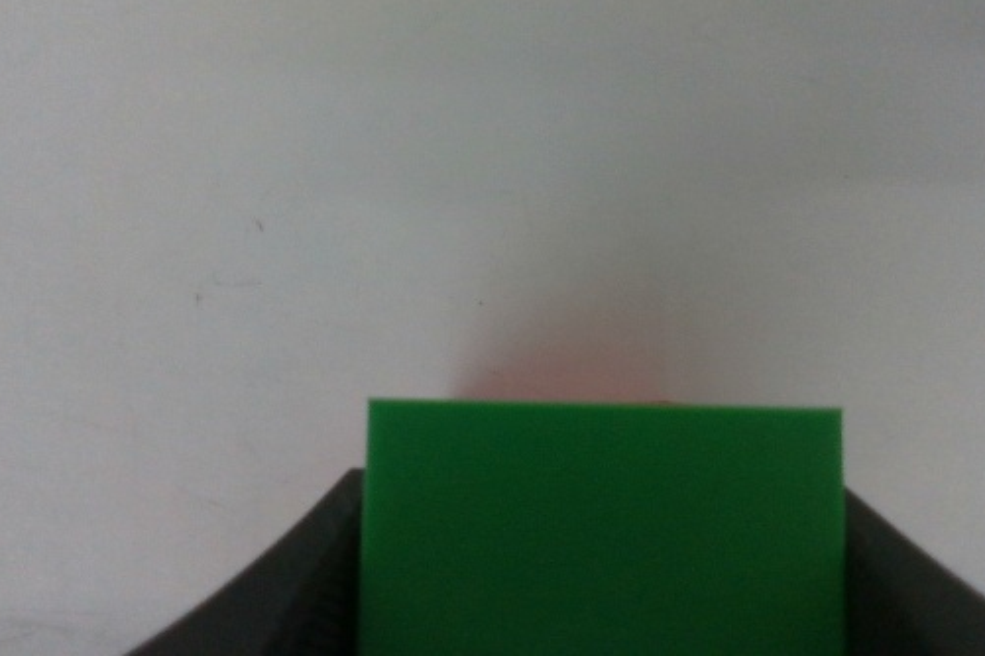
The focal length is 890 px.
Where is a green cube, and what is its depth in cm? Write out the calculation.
Position in the image: (584, 529)
Edge pixels: (362, 528), (842, 528)
Apparent size = 842 - 362 = 480 px
True size: about 5.4 cm
Distance from the camera = focal length * true size / apparent size = 890 * 5.4 / 480 = 10.0 cm
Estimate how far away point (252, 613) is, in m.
0.080
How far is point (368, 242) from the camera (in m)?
0.189
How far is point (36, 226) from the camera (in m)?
0.185
